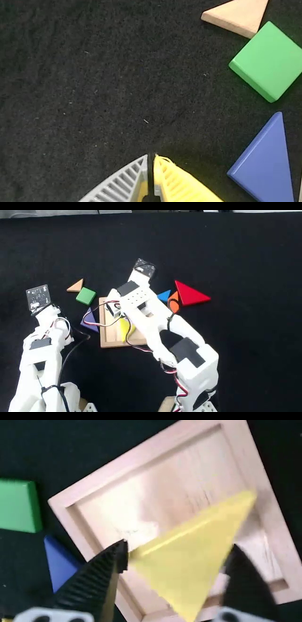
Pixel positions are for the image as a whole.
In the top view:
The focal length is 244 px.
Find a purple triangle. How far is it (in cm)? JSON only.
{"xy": [269, 171], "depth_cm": 13.3}
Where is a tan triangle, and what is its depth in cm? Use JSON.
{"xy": [237, 14], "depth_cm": 14.5}
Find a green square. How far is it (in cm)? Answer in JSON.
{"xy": [271, 60], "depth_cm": 14.1}
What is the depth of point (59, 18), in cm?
14.8
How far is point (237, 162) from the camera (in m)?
0.135
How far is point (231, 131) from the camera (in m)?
0.142
